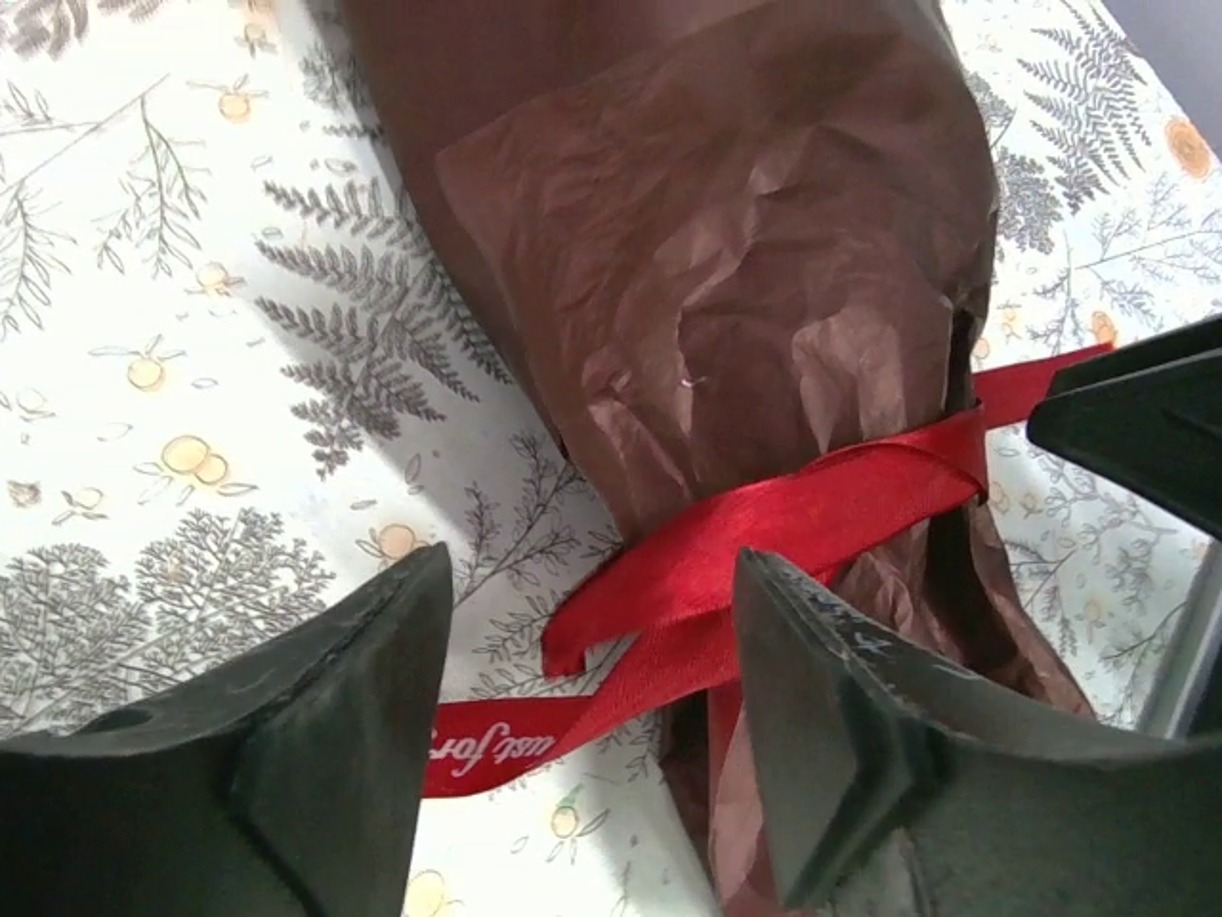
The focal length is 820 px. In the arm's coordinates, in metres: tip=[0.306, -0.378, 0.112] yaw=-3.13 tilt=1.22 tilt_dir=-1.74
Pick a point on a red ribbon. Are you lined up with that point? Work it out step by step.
Red ribbon: at (818, 514)
Spot straight below the gripper: (451, 627)
Error right in the picture ≈ 0.078 m
Error up in the picture ≈ 0.026 m
Picture right, in the arm's axes = (cos(yaw), sin(yaw)) = (cos(-3.13), sin(-3.13)) = (-1.000, -0.012)
Picture up, in the arm's axes = (-sin(yaw), cos(yaw)) = (0.012, -1.000)
Move = error right × picture right + error up × picture up = 0.078 × (-1.000, -0.012) + 0.026 × (0.012, -1.000) = (-0.078, -0.027) m
Goal = tip + move = (0.306, -0.378) + (-0.078, -0.027) = (0.228, -0.405) m
Distance to move = √((-0.078)² + (-0.027)²) = 0.083 m
Lined up (within 0.02 m)? 0.083 ≥ 0.02, so no
